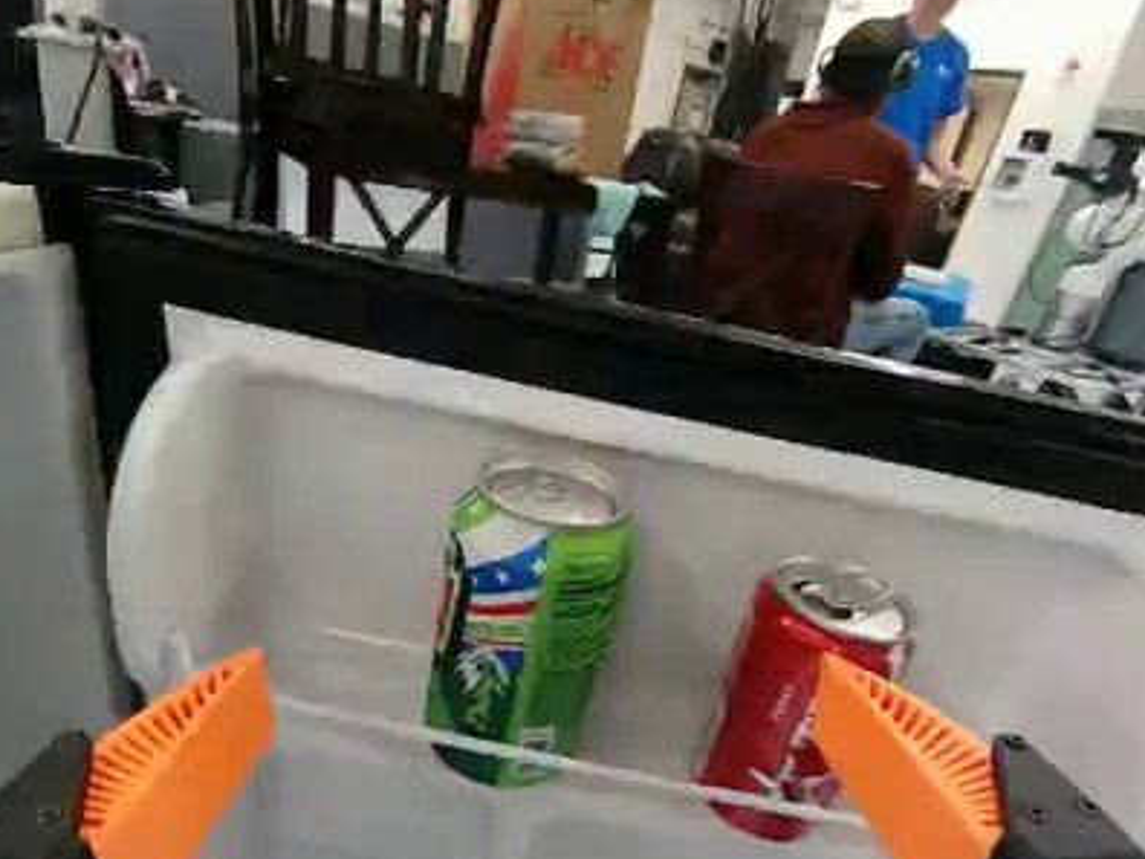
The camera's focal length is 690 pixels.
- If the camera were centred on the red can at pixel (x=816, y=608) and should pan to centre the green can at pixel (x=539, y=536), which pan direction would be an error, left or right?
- right
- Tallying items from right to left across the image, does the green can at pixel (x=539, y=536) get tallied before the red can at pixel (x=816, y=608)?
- no
